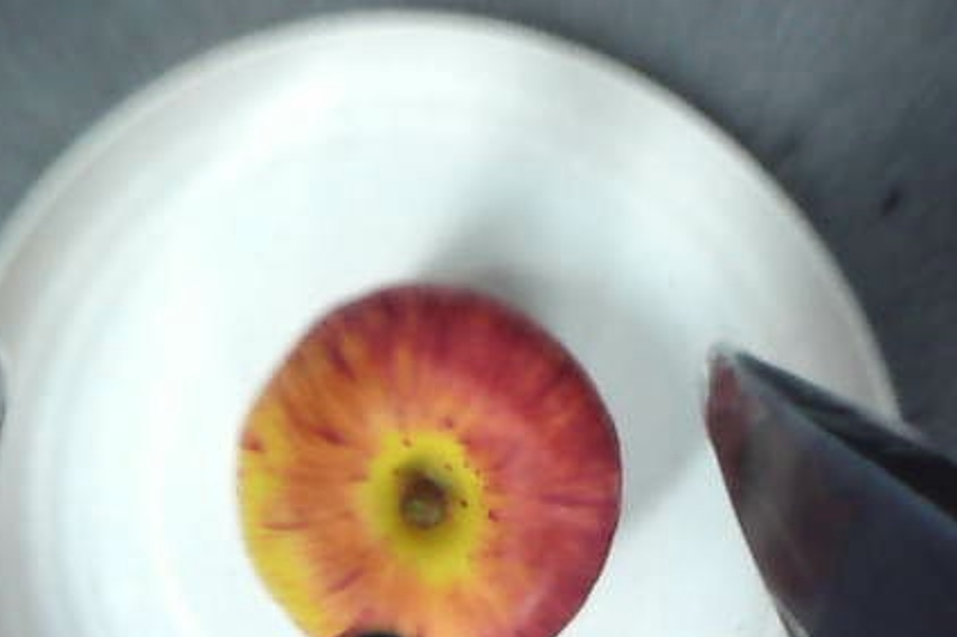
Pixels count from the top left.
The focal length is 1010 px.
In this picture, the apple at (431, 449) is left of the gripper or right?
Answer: Right.
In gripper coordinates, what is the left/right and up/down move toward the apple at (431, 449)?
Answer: Right by 1.2cm and down by 3.1cm.
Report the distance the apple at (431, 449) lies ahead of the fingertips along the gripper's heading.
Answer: 2.6cm.
